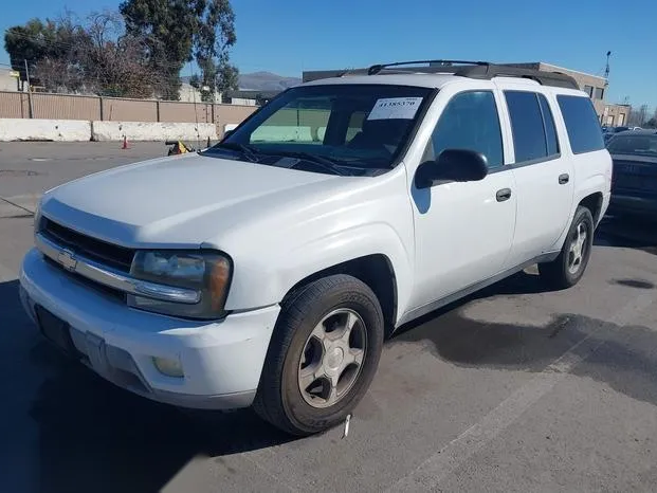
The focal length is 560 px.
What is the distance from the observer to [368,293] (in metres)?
2.97

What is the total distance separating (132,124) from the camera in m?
29.5

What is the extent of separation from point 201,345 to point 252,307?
0.88 feet

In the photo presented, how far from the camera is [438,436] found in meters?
3.02

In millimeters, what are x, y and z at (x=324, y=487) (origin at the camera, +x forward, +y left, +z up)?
(2588, 19, -1110)

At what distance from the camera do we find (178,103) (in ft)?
117

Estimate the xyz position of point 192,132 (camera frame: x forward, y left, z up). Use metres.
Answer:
(32.46, 7.89, 6.57)

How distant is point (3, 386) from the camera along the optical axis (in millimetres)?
3320

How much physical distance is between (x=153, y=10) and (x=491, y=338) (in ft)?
158

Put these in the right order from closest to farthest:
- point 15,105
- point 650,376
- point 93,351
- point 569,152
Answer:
point 93,351 < point 650,376 < point 569,152 < point 15,105

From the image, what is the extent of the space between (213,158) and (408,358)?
1.94 meters

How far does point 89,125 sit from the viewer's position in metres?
27.0

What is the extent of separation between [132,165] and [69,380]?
142cm

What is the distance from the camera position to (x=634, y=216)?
331 inches

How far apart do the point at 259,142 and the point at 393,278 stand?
155 centimetres

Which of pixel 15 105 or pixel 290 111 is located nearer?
pixel 290 111

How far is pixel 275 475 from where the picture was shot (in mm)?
2669

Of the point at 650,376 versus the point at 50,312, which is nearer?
the point at 50,312

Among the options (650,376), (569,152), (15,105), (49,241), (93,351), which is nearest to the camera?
(93,351)

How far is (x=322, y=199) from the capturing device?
2.79m

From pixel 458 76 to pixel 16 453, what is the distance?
136 inches

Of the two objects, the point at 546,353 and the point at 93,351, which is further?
the point at 546,353

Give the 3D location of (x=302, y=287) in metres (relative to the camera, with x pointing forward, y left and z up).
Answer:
(2.70, 0.13, -0.20)
